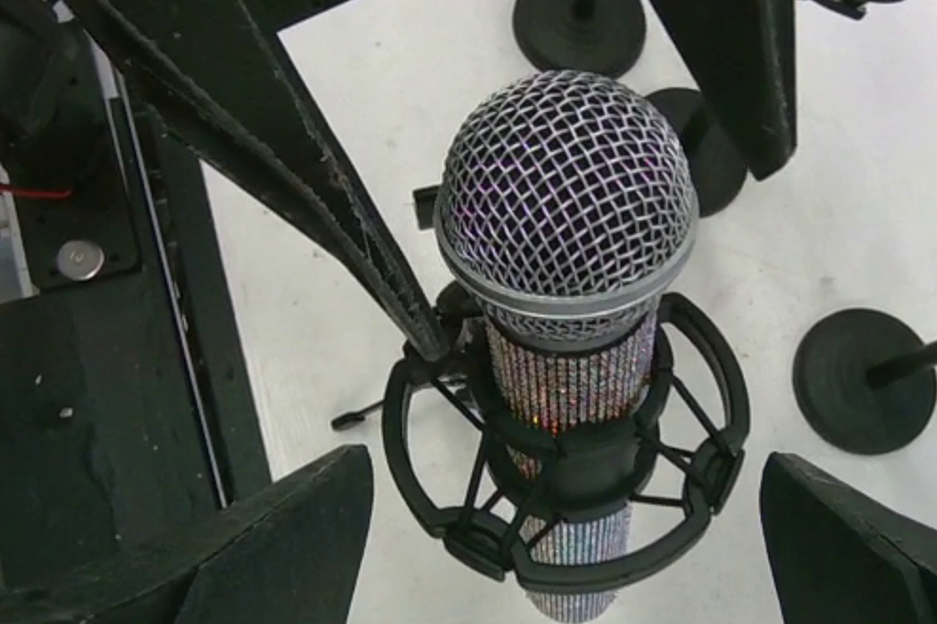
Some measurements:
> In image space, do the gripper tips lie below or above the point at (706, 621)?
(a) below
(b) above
(b) above
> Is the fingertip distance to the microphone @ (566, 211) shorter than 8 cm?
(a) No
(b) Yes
(b) Yes
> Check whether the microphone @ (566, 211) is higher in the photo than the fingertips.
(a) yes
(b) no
(a) yes
